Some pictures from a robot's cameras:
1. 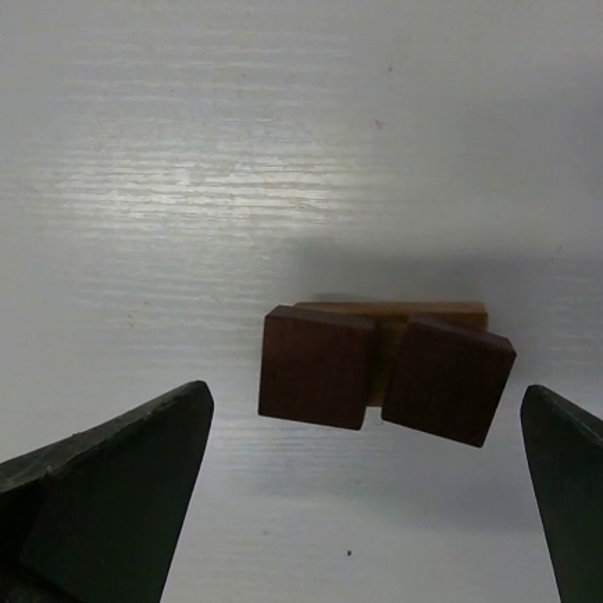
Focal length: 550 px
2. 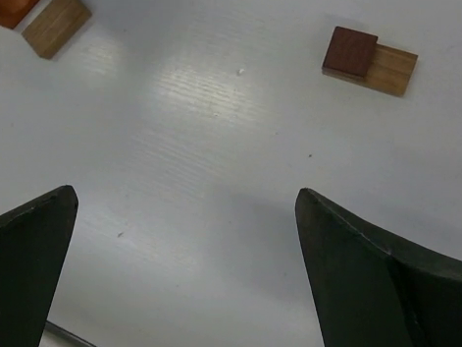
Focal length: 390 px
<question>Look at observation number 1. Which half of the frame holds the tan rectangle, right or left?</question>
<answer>right</answer>
